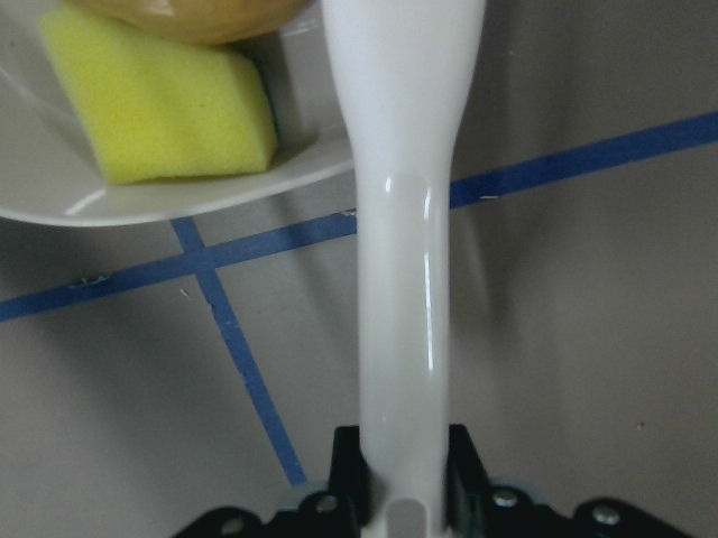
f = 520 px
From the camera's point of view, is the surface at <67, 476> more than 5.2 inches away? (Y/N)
Y
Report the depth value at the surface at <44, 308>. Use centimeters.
23.9 centimeters
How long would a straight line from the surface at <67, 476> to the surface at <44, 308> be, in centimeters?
10.7 centimeters
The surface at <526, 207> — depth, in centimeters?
18.8 centimeters
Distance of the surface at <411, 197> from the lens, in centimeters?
12.5 centimeters
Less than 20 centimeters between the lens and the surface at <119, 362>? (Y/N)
N
